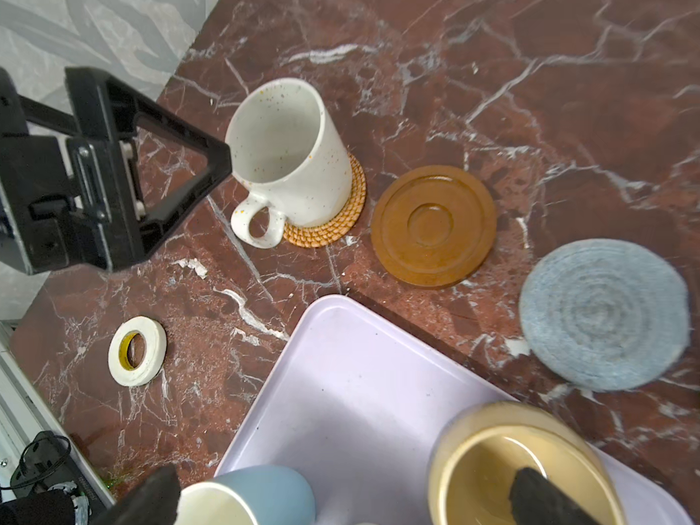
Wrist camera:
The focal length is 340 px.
Please estimate the fingertips' distance from the white speckled mug at <290, 107>. Answer in centimeters. Digits only.
Answer:
28.8
how far forward must the claw go to be level with the beige-yellow cup at <480, 471>
Answer in centimeters. Digits only.
Answer:
9.6
How far away is the rattan coaster at <317, 236> from the hand's fingertips (centimeters)? Digits only.
Answer:
27.1
Is the tray at <357, 402> at a distance of less than 10 cm from the tips of the gripper fingers? Answer yes or no.
Answer:
no
Before grasping the beige-yellow cup at <480, 471>, should you move the gripper right? Answer yes or no.
Answer:
yes
